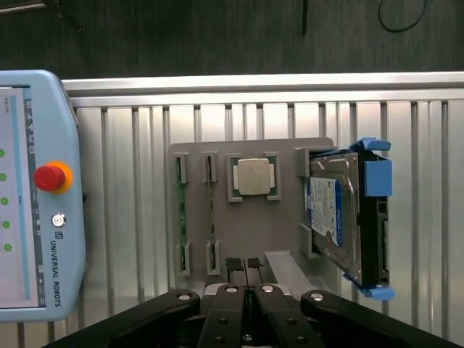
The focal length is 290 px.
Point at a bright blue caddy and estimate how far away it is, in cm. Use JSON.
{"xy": [378, 177], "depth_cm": 20.6}
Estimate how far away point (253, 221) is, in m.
0.359
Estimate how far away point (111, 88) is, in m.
0.361
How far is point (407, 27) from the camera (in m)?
1.233
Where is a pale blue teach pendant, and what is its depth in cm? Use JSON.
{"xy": [54, 275], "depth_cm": 33.3}
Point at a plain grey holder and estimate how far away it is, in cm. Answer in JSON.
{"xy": [239, 225], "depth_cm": 35.9}
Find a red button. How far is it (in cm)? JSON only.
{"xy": [50, 176], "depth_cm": 30.7}
